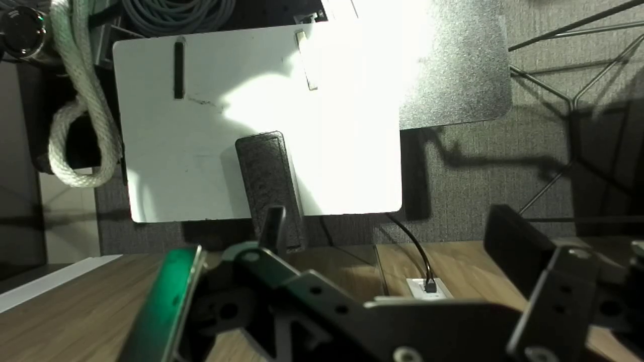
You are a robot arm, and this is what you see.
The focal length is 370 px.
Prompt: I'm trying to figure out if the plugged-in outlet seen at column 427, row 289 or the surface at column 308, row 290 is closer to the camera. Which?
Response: surface at column 308, row 290

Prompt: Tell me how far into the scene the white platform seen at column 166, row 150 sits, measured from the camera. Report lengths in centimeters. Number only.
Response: 40

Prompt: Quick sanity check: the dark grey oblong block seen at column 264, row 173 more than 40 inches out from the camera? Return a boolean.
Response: false

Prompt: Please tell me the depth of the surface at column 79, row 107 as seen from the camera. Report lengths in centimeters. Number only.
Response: 43

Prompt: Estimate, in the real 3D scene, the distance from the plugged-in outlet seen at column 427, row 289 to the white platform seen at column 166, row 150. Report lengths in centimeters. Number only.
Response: 66

